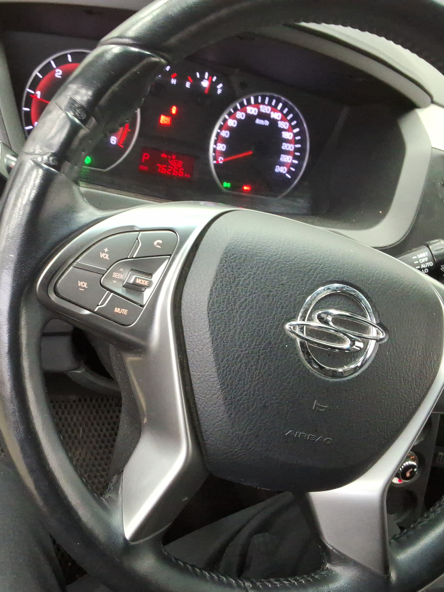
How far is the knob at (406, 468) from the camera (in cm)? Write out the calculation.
Edges: (415, 453), (396, 485)
Actual span ≈ 4.1 cm
Span in pixels = √((415 − 396)² + (485 − 453)²) = 37 px
Focal length ≈ 640 px
Depth = focal length × actual span ÷ span in pixels = 640 × 4.1 ÷ 37 = 70.9 cm
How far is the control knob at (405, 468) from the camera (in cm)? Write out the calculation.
Edges: (414, 453), (396, 485)
Actual span ≈ 4.2 cm
Span in pixels = √((414 − 396)² + (485 − 453)²) = 37 px
Depth = focal length × actual span ÷ span in pixels = 640 × 4.2 ÷ 37 = 72.6 cm
